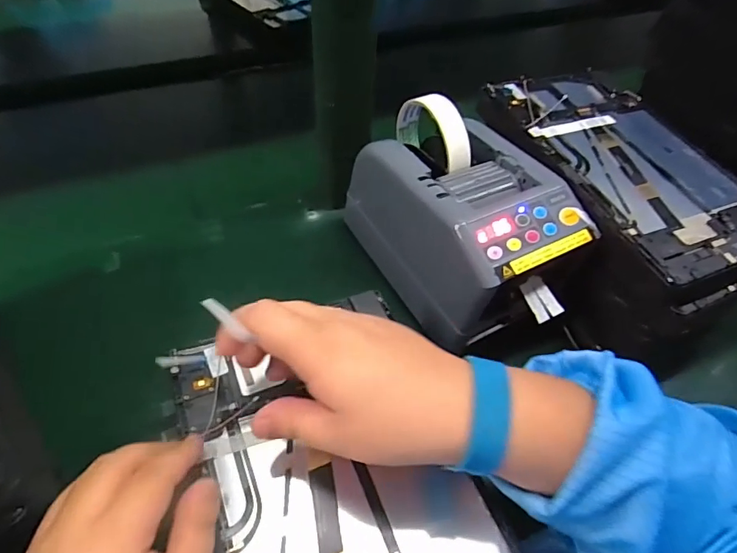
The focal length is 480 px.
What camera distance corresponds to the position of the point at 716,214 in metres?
0.349

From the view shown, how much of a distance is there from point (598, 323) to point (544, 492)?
204mm

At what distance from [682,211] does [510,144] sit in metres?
0.139

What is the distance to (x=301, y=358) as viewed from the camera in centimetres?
21.6

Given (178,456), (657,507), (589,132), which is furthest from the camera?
(589,132)

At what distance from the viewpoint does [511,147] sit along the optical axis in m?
0.384

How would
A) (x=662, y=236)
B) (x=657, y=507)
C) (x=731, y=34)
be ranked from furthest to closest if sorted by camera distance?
(x=731, y=34), (x=662, y=236), (x=657, y=507)

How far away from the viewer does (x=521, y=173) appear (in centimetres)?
37.0

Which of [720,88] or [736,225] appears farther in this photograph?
[720,88]

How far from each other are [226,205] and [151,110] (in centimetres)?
42.0

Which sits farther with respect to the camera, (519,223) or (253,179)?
(253,179)

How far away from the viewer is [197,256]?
0.483 meters

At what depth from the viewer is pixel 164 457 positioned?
0.237m

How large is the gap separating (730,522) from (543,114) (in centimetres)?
31.8

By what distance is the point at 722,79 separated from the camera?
476 mm

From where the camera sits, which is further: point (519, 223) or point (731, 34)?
point (731, 34)

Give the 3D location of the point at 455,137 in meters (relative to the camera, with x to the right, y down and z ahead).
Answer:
(0.068, -0.107, 0.366)

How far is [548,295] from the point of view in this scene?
0.345m

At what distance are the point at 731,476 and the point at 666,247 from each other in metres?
0.154

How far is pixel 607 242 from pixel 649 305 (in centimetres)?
5.3

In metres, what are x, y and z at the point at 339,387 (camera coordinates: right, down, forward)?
(-0.012, 0.050, 0.213)

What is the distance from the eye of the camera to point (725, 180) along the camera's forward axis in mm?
385

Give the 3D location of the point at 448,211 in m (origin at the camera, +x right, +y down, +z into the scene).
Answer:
(0.057, -0.045, 0.332)
